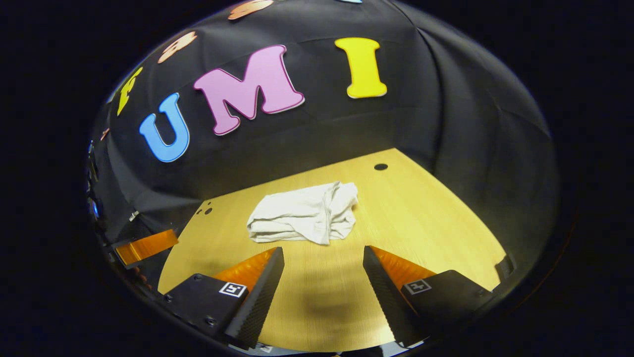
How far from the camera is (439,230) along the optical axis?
271 millimetres

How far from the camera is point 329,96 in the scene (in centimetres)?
48.7

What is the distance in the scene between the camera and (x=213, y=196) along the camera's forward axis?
29.69 inches

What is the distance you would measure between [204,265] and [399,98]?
3.466 feet

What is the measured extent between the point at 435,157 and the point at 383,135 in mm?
307

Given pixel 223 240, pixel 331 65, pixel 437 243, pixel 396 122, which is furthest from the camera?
pixel 396 122

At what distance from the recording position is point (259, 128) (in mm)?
541

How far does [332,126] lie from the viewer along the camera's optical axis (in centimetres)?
58.1

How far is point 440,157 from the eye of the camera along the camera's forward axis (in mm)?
589

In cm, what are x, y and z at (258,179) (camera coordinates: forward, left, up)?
(73.0, 28.8, 1.5)

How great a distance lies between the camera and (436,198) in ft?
1.154

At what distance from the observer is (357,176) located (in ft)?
1.933

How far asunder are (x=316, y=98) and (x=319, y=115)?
0.073 m

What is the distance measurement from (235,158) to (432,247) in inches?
30.02

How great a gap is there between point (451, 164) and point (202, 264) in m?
1.151

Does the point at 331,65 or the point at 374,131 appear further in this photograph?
the point at 374,131

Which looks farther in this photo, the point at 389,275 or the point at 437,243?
the point at 437,243

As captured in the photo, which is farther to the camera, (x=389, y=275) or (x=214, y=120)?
(x=214, y=120)

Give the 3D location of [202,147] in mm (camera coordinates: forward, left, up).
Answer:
(531, 491, 168)

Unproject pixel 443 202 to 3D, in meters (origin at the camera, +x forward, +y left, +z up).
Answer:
(0.329, -0.340, -0.062)

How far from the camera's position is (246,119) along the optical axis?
0.500 metres

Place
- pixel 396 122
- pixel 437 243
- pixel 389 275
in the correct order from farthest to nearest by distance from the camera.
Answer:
1. pixel 396 122
2. pixel 437 243
3. pixel 389 275

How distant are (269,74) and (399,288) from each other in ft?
1.983
